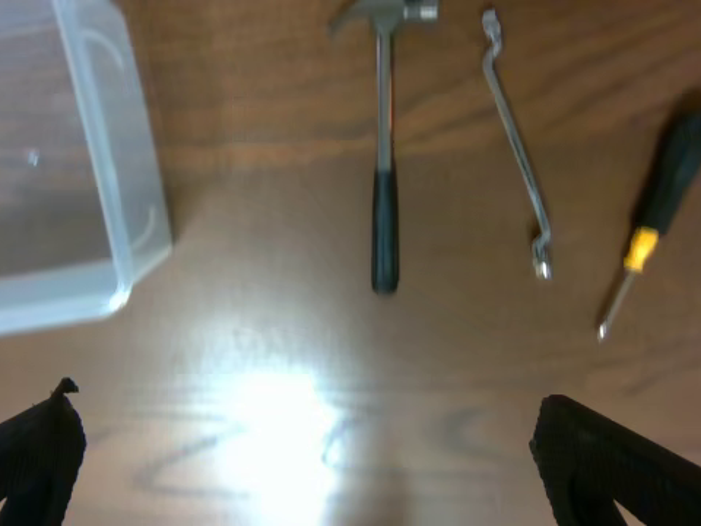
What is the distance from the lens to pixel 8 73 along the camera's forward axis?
0.293 metres

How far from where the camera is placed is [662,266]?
32.7cm

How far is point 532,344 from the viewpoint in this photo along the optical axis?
33.8 centimetres

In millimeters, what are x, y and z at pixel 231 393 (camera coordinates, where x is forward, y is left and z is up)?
(345, 89, -97)

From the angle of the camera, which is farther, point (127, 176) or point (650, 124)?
point (650, 124)

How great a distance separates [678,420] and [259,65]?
373mm

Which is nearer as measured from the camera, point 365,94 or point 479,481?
point 365,94

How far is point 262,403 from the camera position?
347 mm

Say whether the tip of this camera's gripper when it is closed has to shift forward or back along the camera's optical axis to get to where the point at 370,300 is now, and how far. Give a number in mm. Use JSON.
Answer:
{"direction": "forward", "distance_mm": 236}

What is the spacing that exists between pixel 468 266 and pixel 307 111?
14.7 cm

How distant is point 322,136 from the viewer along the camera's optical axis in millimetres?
307

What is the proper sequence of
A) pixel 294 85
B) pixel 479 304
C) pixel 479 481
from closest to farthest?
pixel 294 85, pixel 479 304, pixel 479 481

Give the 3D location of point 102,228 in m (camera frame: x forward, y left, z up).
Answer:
(0.316, 0.174, 0.024)

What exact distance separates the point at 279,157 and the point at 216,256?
0.081 metres

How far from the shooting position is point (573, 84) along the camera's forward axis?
302mm

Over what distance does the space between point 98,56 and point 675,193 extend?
367mm

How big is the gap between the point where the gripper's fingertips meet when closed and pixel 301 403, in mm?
263

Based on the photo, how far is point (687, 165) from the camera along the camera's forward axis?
0.296 meters

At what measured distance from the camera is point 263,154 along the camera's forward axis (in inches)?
12.14

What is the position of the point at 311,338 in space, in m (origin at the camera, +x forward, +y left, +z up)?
(0.336, 0.028, -0.053)

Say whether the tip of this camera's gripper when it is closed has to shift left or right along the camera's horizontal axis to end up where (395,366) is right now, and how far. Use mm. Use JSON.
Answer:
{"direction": "right", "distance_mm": 40}

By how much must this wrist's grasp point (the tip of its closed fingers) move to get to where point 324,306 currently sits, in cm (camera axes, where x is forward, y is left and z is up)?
(23.7, 0.9, 0.4)

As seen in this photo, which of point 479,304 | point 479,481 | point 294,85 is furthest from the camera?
point 479,481

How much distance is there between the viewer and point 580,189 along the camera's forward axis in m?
0.316

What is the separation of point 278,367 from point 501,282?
166mm

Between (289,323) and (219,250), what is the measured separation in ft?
0.233

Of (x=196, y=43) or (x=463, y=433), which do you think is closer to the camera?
(x=196, y=43)
